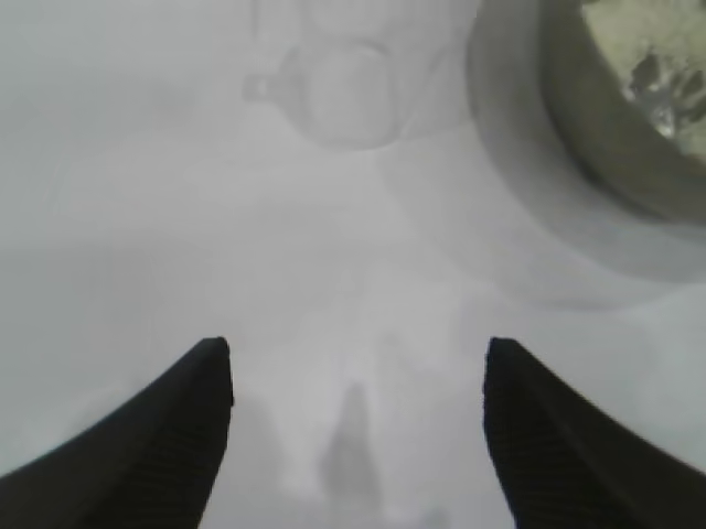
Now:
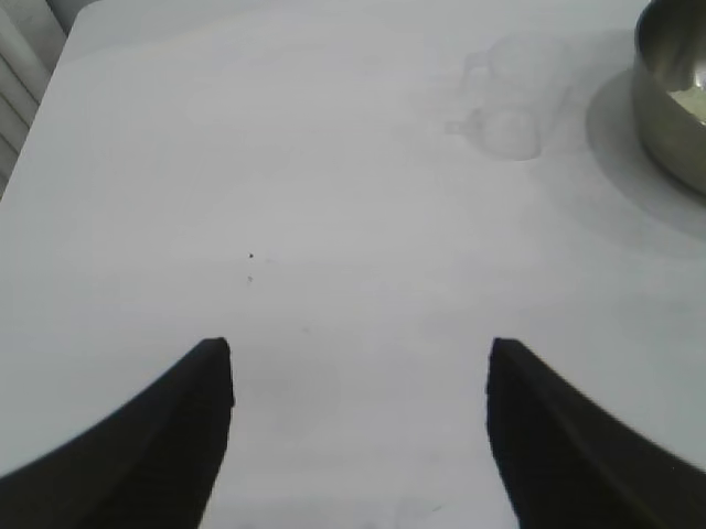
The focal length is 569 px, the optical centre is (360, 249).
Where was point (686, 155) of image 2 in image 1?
[624, 164]
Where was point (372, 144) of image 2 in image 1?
[118, 136]
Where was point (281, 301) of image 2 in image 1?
out of view
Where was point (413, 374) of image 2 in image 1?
out of view
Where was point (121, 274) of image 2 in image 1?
out of view
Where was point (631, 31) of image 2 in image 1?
out of view
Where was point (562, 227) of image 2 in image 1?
[437, 271]
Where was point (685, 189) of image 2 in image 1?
[606, 181]
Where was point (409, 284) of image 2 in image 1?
hidden
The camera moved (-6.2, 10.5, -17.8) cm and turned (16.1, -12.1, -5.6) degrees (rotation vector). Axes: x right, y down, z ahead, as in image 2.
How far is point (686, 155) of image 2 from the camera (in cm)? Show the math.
Same point in image 1: (624, 164)
Lens distortion: small
Without the rotation = (624, 164) rotated by (-16.1, 12.1, 5.6) degrees = (791, 361)
Parallax in y = 361 - 155 = 206 px
Pixels from centre = 361 - 249 = 112 px
Depth = (focal length × move down - pixels from centre × move ahead) / parallax = (569 × 10.5 - 112 × (-17.8)) / 206 = (5974.5 - (-1993.6)) / 206 = 7968.1 / 206 = 38.7 cm
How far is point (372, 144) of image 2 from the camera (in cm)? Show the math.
Same point in image 1: (118, 136)
Lens distortion: small
Without the rotation = (118, 136) rotated by (-16.1, 12.1, 5.6) degrees = (257, 284)
Parallax in y = 284 - 144 = 140 px
Pixels from centre = 284 - 249 = 35 px
Depth = (focal length × move down - pixels from centre × move ahead) / parallax = (569 × 10.5 - 35 × (-17.8)) / 140 = (5974.5 - (-623)) / 140 = 6597.5 / 140 = 47.1 cm
